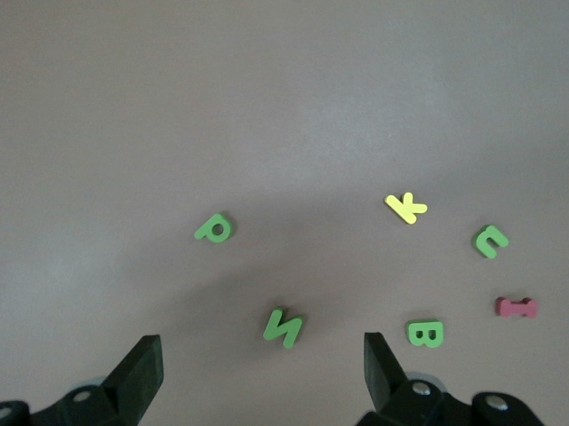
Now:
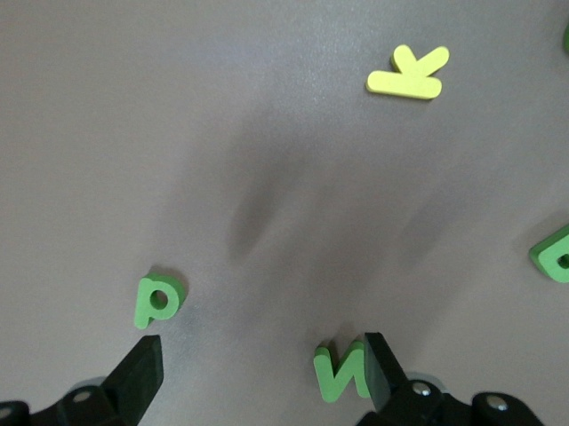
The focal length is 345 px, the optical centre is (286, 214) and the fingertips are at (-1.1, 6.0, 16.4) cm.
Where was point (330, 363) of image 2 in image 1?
[280, 318]
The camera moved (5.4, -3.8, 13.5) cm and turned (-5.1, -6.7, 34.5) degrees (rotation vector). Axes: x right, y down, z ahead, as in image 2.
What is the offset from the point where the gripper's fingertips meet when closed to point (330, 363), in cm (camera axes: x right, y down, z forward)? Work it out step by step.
Match in image 1: (280, 318)
Lens distortion: small
With the camera's turn undone = (280, 318) rotated by (5.1, 6.7, -34.5) degrees = (369, 262)
Disparity in y = 262 − 363 = -101 px
Pixels from centre = 262 − 214 = 48 px
Depth = (focal length × move down − pixels from centre × move ahead) / disparity = (345 × (-3.8) − 48 × 13.5) / (-101) = (-1311 − 648) / (-101) = -1959 / (-101) = 19.4 cm
Right of the camera = (x − centre x) × depth / focal length = (330 − 286) × 19.4 / 345 = 2.5 cm
Down from the camera = (y − centre y) × depth / focal length = (363 − 214) × 19.4 / 345 = 8.4 cm
From the fingertips = (right, down, depth) − fingertips = (2.5, 8.4, 19.4) − (-1.1, 6.0, 16.4) = (3.6, 2.4, 3.0) cm
Is that point where the fingertips would close? no
